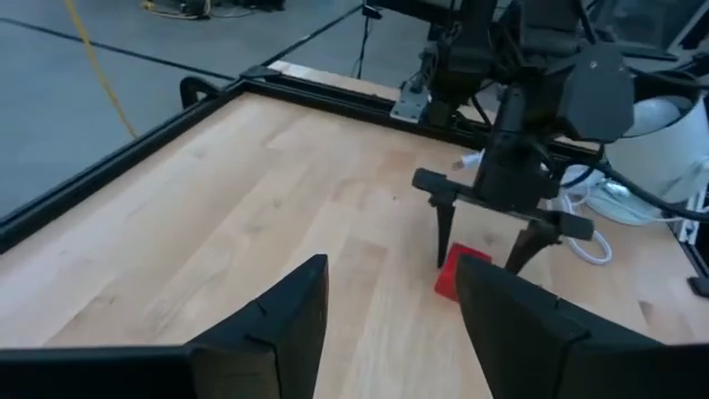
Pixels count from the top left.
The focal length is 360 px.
<question>how much left or right till im lined up with the red block @ 444,287
Answer in cm. Roughly is fine.</question>
<answer>8 to the right</answer>
<question>Given the gripper's current pointing direction, how far ahead of the fingertips is the red block @ 444,287? Answer in cm. Roughly is fine.</question>
<answer>22</answer>
